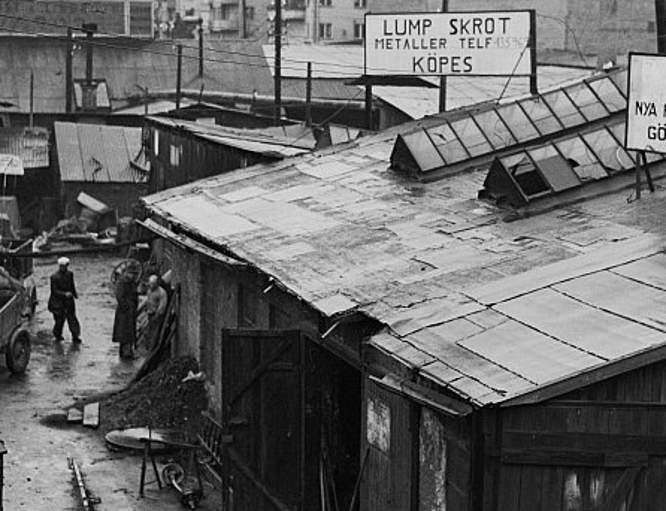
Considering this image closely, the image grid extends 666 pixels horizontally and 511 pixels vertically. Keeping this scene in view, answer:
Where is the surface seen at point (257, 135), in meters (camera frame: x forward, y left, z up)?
(36.46, 1.92, 3.06)

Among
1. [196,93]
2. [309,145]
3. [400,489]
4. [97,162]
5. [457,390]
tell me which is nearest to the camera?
[457,390]

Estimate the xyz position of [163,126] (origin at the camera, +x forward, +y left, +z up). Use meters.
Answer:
(38.64, 4.56, 3.48)

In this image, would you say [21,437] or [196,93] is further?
[196,93]

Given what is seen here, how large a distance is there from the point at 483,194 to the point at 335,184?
4.13 meters

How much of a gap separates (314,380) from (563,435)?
6543 millimetres

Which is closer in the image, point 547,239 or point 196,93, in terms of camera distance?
point 547,239

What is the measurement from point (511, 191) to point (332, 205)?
371 cm

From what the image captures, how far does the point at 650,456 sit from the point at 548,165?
7.17 metres

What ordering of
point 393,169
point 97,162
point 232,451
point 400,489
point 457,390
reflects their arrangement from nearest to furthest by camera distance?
point 457,390
point 400,489
point 232,451
point 393,169
point 97,162

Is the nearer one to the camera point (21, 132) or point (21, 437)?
point (21, 437)

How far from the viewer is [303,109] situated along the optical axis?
60864 millimetres

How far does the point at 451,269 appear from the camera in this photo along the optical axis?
53.7 feet

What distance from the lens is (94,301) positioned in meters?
37.4

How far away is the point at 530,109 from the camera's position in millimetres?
23234

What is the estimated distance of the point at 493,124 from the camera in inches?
905

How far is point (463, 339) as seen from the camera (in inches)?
541

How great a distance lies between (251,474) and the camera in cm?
1844

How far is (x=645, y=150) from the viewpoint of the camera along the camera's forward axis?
1668 cm

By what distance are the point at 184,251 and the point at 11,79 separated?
45.5 meters

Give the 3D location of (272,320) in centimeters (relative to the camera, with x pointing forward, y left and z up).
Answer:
(2028, 85, -91)

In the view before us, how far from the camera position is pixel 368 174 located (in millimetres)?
23524

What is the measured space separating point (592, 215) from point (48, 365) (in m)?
15.1
